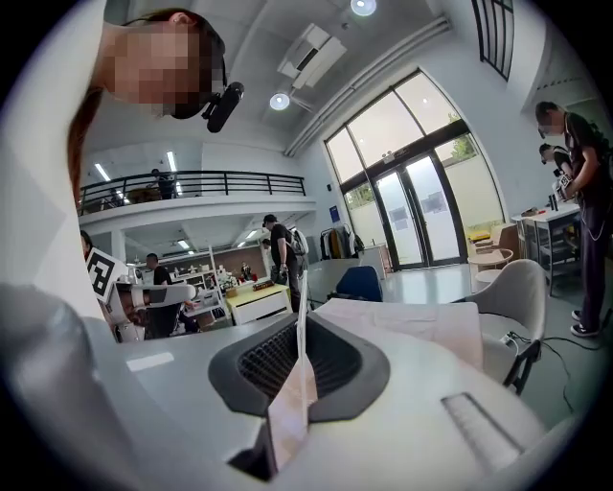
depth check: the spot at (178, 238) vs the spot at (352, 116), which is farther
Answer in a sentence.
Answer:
The spot at (178, 238) is farther.
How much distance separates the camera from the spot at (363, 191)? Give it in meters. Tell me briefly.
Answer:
About 3.70m.
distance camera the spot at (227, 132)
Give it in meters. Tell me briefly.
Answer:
3.65m or so.
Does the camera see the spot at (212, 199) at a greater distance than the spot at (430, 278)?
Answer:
Yes
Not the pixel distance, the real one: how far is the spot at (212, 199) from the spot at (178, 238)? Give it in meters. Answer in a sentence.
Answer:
That's roughly 2.75m.
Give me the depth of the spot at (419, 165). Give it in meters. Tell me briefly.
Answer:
Around 2.49m.
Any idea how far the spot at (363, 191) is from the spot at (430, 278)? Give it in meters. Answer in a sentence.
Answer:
I'd say 2.68m.
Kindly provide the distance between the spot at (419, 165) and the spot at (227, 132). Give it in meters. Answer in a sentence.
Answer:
It comes to 5.44m.
